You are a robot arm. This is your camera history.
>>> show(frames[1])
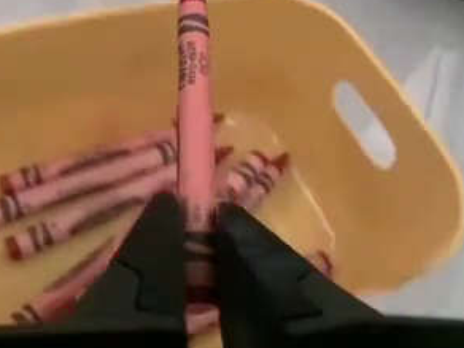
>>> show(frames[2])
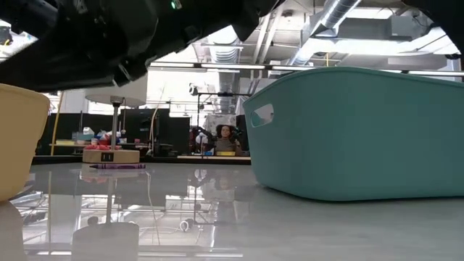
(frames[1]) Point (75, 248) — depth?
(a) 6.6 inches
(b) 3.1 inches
a
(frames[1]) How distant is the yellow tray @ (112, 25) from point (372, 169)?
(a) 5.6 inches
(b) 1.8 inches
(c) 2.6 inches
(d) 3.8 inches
d
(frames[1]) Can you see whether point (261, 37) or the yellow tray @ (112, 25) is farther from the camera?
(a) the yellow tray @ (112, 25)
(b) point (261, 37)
b
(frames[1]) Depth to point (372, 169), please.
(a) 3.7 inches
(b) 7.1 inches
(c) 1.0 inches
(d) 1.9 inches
b
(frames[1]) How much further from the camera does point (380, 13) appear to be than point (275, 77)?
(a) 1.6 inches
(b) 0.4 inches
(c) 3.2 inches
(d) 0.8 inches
c
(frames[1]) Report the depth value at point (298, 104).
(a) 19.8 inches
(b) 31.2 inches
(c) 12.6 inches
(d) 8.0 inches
d
